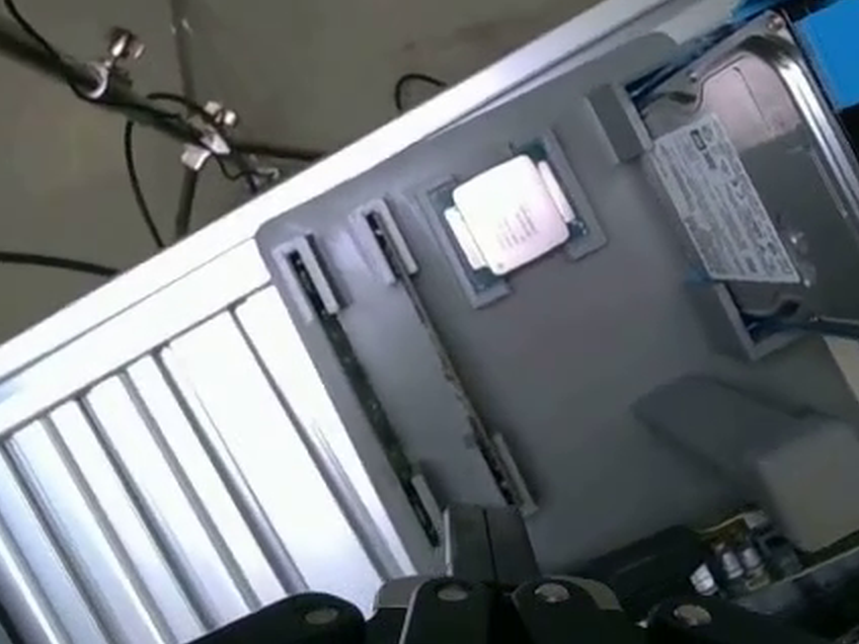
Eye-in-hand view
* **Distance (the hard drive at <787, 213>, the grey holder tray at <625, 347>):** 5 inches.
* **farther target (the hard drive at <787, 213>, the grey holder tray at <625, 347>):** The grey holder tray.
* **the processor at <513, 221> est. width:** 2 inches.
